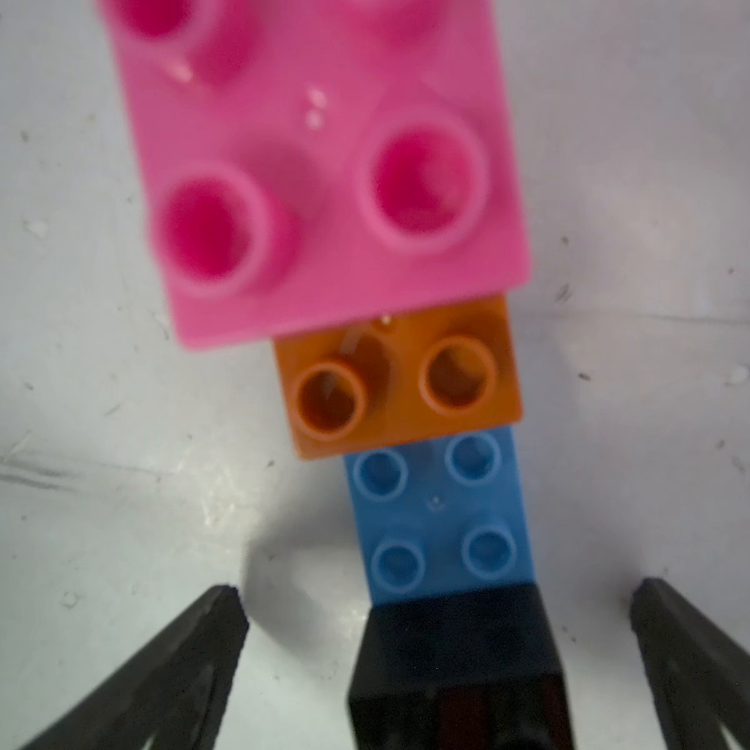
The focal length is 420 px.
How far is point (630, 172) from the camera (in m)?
0.089
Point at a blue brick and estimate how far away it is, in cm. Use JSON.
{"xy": [437, 495], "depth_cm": 7.7}
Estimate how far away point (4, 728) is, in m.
0.111
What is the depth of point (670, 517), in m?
0.096
